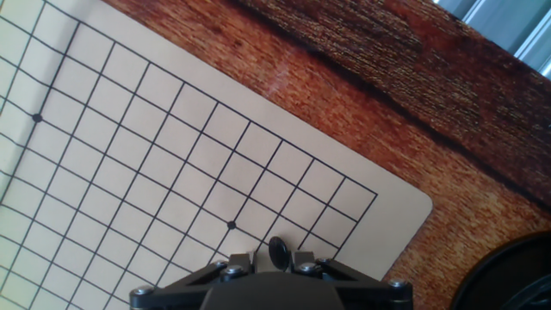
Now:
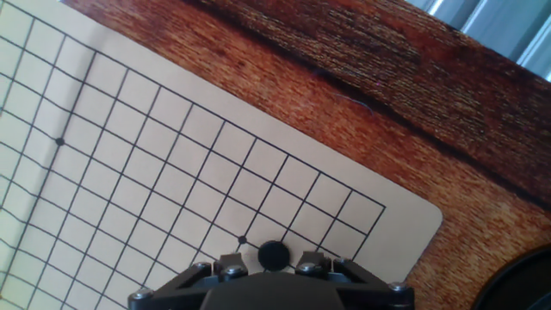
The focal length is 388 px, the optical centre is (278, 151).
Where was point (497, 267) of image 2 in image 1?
[481, 255]
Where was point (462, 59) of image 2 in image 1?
[462, 50]
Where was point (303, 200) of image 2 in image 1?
[295, 186]
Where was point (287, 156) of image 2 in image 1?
[282, 141]
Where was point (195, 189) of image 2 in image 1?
[184, 172]
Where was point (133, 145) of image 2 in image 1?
[118, 124]
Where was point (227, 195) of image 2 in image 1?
[217, 180]
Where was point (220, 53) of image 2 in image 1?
[216, 31]
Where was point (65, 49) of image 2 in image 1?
[45, 17]
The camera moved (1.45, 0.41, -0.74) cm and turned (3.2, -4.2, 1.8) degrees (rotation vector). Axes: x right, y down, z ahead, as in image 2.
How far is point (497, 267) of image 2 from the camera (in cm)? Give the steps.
Match in image 1: (481, 255)
Lens distortion: small
Corrected for the turn = (481, 255) rotated by (-3.2, 4.2, -1.8) degrees = (526, 276)
Disparity in x = 526 - 497 = 29 px
Pixels from centre = 526 - 278 = 248 px
Depth = (focal length · move right - pixels from centre · move ahead) / disparity = (388 · 1.45 - 248 · (-0.74)) / 29 = (562.6 - (-183.52)) / 29 = 746.12 / 29 = 25.7 cm
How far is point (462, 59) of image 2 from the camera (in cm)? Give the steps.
Match in image 1: (462, 50)
Lens distortion: small
Corrected for the turn = (462, 50) rotated by (-3.2, 4.2, -1.8) degrees = (492, 63)
Disparity in x = 492 - 462 = 30 px
Pixels from centre = 492 - 278 = 214 px
Depth = (focal length · move right - pixels from centre · move ahead) / disparity = (388 · 1.45 - 214 · (-0.74)) / 30 = (562.6 - (-158.36)) / 30 = 720.96 / 30 = 24.0 cm
